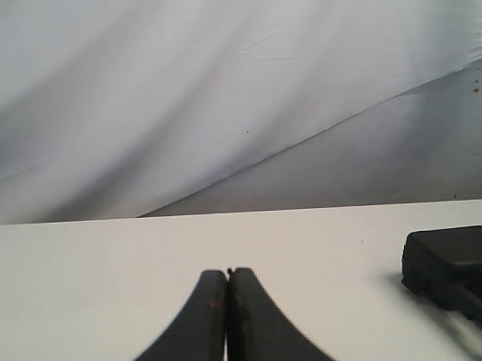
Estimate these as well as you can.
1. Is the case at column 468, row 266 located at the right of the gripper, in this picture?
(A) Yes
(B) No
A
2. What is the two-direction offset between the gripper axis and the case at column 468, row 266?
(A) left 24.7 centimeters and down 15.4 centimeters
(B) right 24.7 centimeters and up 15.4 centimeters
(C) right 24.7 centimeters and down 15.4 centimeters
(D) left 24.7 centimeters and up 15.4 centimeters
C
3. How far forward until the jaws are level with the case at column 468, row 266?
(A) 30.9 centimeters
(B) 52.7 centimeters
A
